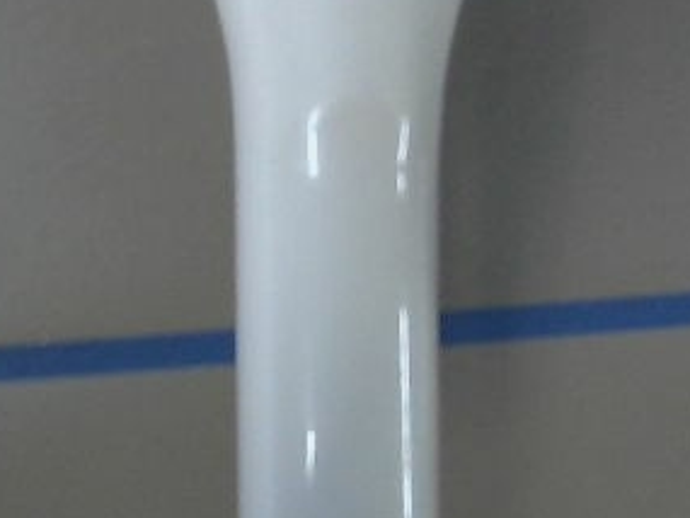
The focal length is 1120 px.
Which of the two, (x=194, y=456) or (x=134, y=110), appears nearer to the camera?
(x=134, y=110)

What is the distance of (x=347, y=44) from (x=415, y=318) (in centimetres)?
3.1

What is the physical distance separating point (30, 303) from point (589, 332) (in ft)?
0.493

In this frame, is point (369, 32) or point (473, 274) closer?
point (369, 32)

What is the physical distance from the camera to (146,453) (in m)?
0.295

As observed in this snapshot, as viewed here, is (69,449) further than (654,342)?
No

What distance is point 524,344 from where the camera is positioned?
0.309 m

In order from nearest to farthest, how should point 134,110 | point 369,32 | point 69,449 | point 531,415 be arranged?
point 369,32, point 134,110, point 69,449, point 531,415

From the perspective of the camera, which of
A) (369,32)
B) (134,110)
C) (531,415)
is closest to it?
(369,32)

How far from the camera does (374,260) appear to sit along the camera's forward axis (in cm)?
12.4

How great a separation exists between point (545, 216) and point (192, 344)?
0.099 metres

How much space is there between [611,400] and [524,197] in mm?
66

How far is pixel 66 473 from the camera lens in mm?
292

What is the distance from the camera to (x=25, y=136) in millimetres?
263

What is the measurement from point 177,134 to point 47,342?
0.063 meters

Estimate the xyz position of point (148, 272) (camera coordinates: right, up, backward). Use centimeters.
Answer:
(-5.0, -0.3, -28.0)

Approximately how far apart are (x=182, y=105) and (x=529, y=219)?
0.096 m

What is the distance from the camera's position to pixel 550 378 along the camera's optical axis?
1.029 feet

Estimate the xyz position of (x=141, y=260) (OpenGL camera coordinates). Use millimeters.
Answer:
(-51, 0, -279)

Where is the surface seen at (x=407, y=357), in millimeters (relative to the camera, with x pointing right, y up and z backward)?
(7, -11, -126)

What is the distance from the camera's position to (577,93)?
0.291 metres

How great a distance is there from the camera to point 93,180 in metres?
0.270

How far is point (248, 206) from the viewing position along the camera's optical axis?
0.128m
